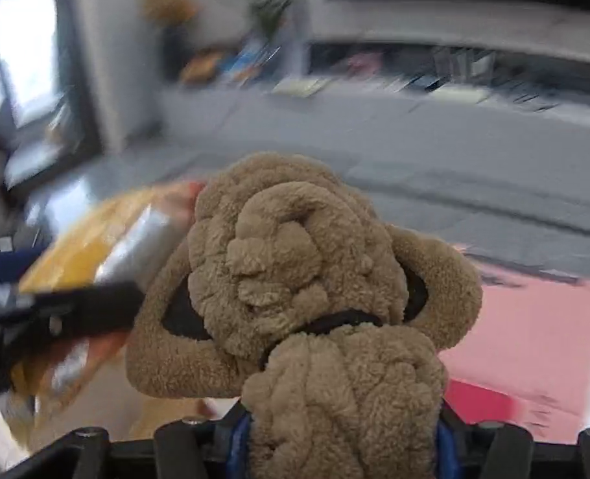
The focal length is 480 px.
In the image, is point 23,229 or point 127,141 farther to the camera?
point 127,141

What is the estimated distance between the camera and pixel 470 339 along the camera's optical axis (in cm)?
50.4

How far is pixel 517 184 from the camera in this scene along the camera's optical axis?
1.647m

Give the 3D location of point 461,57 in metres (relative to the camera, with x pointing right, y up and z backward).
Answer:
(0.641, 0.736, -1.754)

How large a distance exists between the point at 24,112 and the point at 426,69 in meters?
2.652

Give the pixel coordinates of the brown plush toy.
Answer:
(314, 316)

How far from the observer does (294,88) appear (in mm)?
2044

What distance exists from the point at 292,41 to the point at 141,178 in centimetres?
94.6

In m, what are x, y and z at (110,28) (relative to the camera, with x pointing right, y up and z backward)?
(-1.004, 1.139, -2.306)

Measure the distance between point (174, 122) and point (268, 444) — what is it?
2.630 metres

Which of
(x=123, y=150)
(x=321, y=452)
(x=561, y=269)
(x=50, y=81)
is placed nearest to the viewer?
(x=321, y=452)

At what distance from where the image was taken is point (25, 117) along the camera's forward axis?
2960 mm

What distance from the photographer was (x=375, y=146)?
1.933 metres

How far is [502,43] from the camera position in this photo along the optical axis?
1.662 metres

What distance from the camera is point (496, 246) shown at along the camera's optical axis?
1363 mm

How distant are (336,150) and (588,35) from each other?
1.143m

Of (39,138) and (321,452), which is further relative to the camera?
(39,138)

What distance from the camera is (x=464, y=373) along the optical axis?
46.3cm
